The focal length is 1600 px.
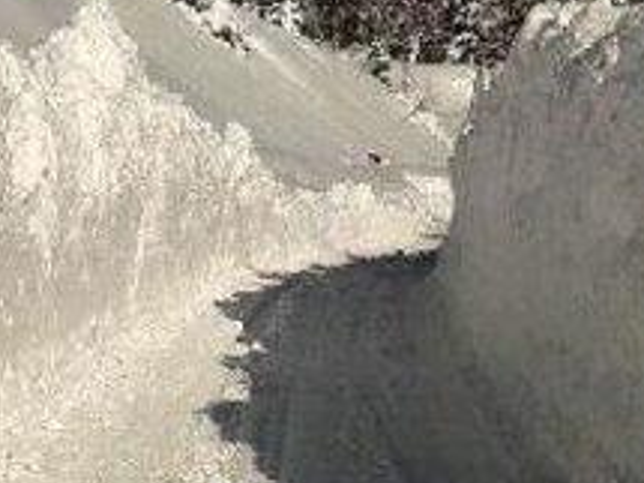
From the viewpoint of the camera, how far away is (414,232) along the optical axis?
125ft

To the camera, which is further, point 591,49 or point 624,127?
point 591,49

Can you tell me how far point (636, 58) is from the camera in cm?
1429

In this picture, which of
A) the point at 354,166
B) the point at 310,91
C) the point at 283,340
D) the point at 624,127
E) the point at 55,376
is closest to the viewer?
the point at 624,127

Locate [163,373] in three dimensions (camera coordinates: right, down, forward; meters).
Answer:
(-1.72, 1.42, 17.44)

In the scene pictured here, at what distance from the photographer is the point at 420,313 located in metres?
22.5

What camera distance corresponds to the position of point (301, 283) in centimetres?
2567

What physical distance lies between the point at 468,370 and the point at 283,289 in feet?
23.6

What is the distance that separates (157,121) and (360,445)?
1033 centimetres

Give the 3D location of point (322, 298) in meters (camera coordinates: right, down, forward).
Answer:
(0.00, 0.84, 23.96)

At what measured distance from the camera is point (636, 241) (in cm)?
1274

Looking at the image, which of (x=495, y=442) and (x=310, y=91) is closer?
(x=495, y=442)

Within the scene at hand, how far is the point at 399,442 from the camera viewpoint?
14.5 m

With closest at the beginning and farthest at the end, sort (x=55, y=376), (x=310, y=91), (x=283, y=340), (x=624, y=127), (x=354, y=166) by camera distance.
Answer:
(x=624, y=127) < (x=55, y=376) < (x=283, y=340) < (x=354, y=166) < (x=310, y=91)

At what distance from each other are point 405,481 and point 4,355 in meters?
4.70

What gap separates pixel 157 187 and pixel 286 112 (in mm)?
23908

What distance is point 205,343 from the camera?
19385mm

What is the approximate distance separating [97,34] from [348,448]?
32.5 feet

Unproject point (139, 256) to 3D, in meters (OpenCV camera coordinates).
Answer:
(-2.45, 0.20, 21.47)

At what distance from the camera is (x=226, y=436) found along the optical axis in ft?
47.5

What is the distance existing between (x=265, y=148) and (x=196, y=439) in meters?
23.1

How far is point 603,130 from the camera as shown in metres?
14.9

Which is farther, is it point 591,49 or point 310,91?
point 310,91
